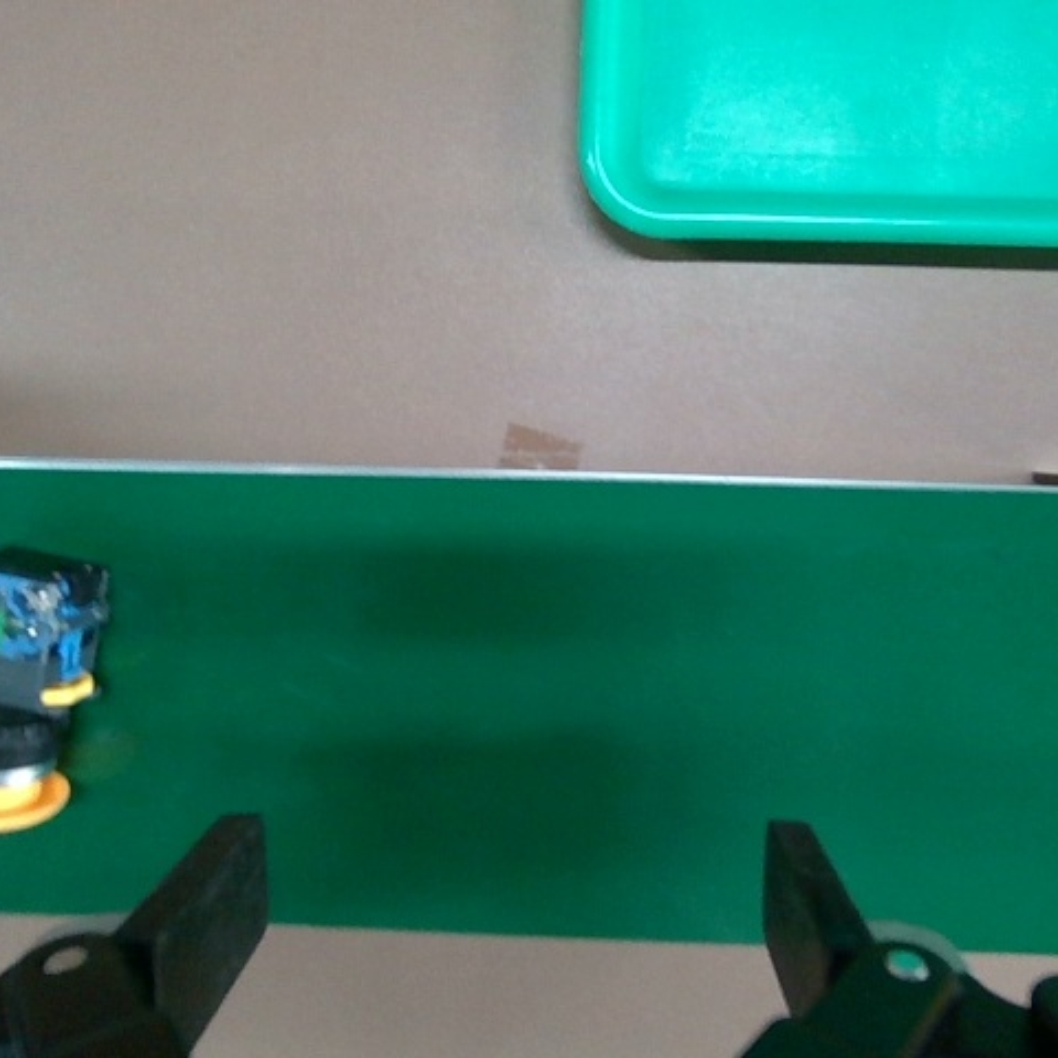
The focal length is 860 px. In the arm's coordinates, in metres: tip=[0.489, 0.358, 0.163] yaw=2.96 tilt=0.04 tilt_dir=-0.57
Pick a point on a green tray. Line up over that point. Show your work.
Green tray: at (508, 704)
Going straight down, the gripper lands at: (553, 694)
Offset right in the picture ≈ -0.014 m
Offset up in the picture ≈ -0.003 m
Picture right, in the arm's axes = (cos(yaw), sin(yaw)) = (cos(2.96), sin(2.96)) = (-0.984, 0.181)
Picture up, in the arm's axes = (-sin(yaw), cos(yaw)) = (-0.181, -0.984)
Move = offset right × picture right + offset up × picture up = -0.014 × (-0.984, 0.181) + (-0.003) × (-0.181, -0.984) = (0.014, 0.000) m
Goal = tip + move = (0.489, 0.358) + (0.014, 0.000) = (0.503, 0.358) m
Distance to move = √(0.014² + 0.000²) = 0.014 m
Lined up to begin with (within 0.02 m)? 0.014 < 0.02, so yes
